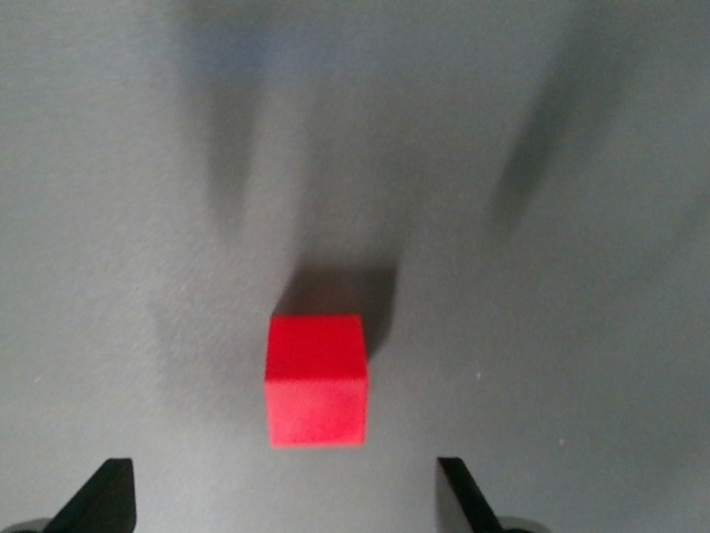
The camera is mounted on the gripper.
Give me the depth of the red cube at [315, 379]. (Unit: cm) 16.6 centimetres.
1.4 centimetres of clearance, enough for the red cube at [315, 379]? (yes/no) No.
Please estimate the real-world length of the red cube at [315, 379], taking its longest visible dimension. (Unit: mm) 47 millimetres.
